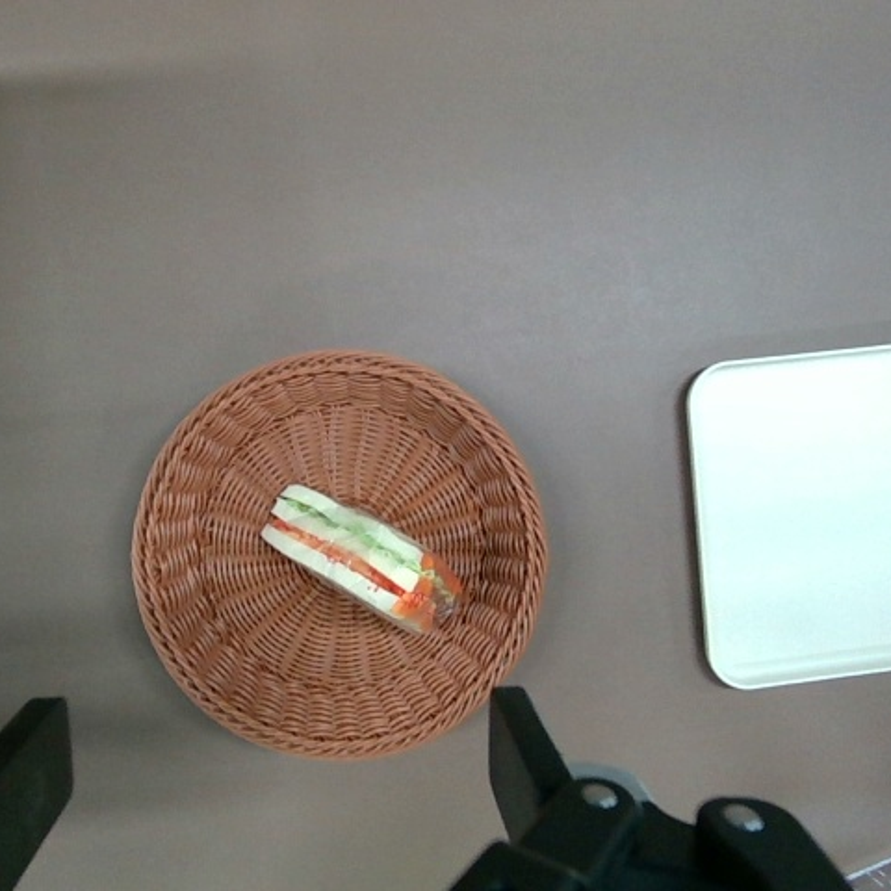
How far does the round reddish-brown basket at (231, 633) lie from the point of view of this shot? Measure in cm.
55.0 centimeters.
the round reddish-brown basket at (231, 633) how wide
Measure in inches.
11.5 inches.
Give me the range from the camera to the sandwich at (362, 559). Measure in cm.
46.4 centimeters.
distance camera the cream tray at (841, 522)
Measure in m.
0.583 meters.
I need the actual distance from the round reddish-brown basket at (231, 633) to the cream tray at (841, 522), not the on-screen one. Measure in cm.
49.8 centimeters.
